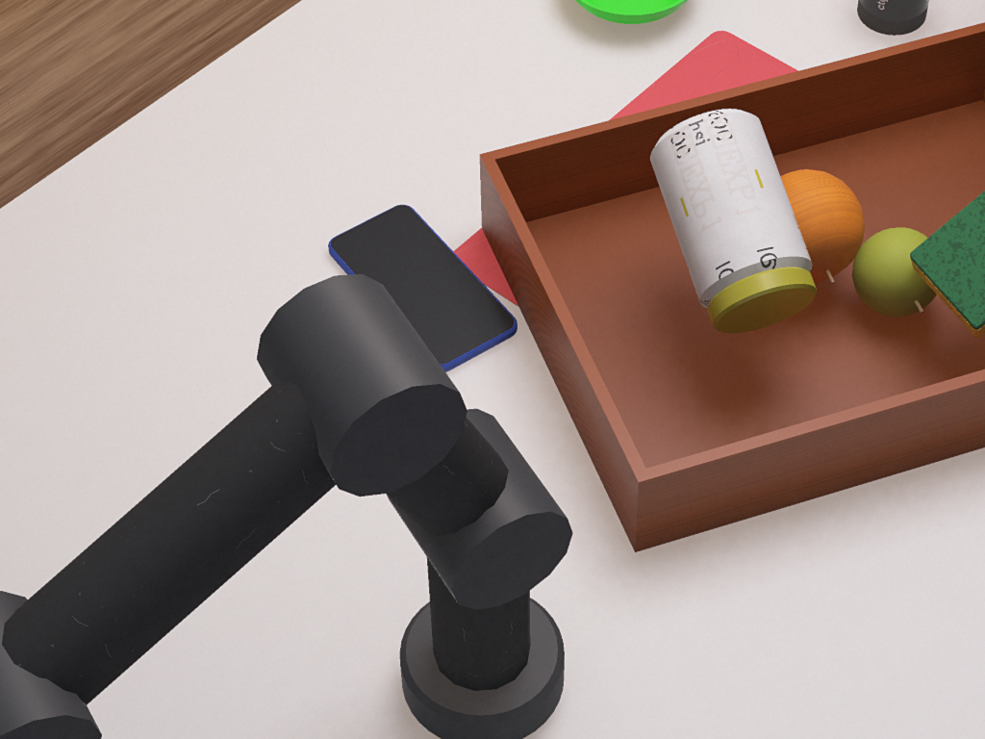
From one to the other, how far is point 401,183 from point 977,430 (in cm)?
45.8

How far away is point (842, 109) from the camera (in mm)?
1708

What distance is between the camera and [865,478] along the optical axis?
60.28 inches

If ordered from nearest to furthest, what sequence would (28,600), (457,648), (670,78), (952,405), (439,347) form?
(28,600)
(457,648)
(952,405)
(439,347)
(670,78)

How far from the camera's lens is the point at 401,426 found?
1.15 metres

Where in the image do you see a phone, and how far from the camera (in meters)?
[426,284], 1.642 meters

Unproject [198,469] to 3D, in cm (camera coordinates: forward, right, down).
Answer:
(115.0, -14.3, 4.9)

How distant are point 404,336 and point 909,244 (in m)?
0.54

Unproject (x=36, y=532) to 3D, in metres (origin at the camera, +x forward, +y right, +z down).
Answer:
(1.523, -0.295, 0.105)

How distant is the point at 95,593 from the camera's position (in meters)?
1.14

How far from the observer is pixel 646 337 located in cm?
161.4

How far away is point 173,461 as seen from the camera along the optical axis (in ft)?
5.11

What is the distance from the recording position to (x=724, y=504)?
1498 mm

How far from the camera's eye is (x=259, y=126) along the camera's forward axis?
5.760 ft

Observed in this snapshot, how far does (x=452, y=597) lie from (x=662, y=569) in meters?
0.21

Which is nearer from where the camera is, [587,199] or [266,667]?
[266,667]

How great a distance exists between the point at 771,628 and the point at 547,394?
9.19 inches

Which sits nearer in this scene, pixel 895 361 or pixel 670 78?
pixel 895 361
